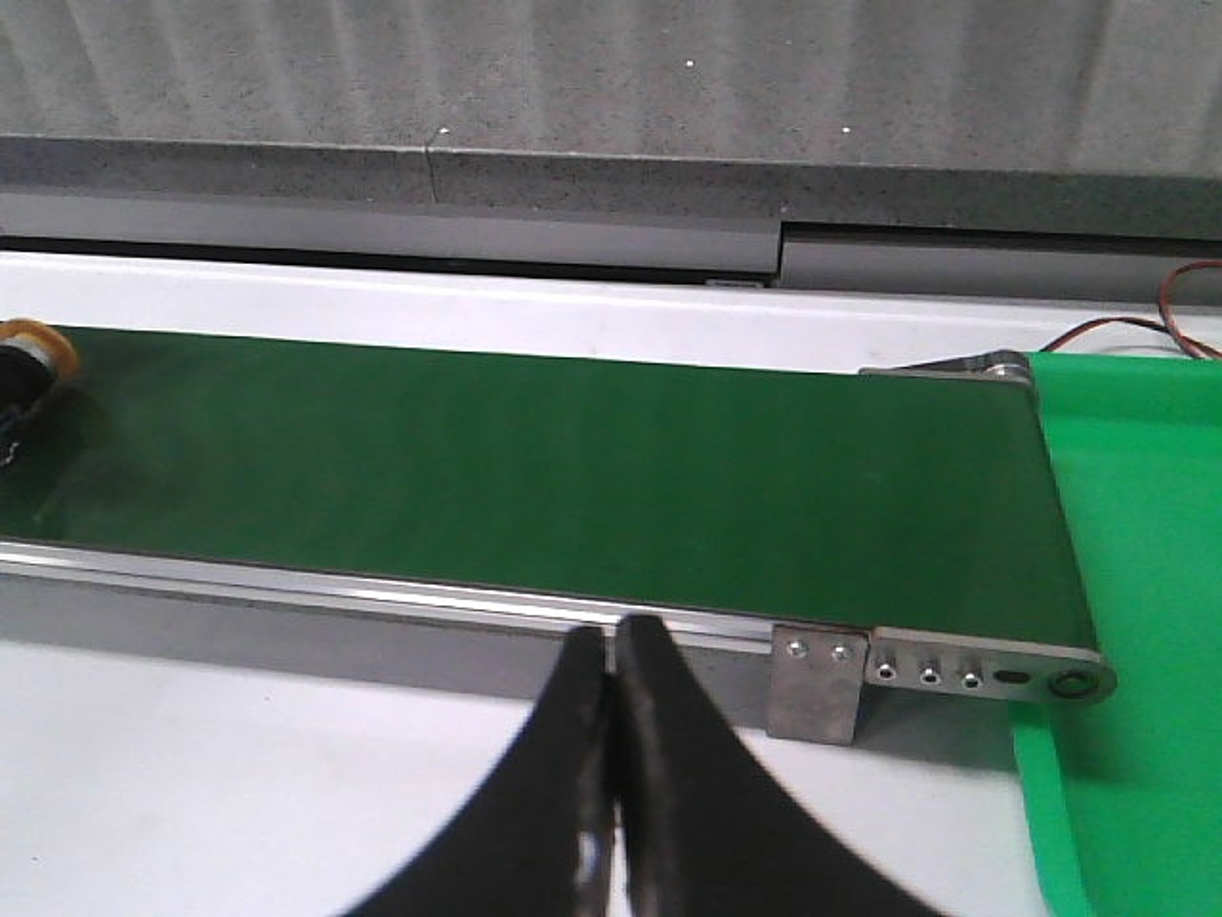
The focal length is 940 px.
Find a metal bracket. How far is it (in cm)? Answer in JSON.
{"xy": [820, 684], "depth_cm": 35.5}
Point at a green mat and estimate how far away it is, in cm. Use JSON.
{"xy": [1146, 575], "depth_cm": 43.5}
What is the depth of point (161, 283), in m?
0.682
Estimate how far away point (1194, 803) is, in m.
0.350
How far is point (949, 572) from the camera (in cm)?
35.3
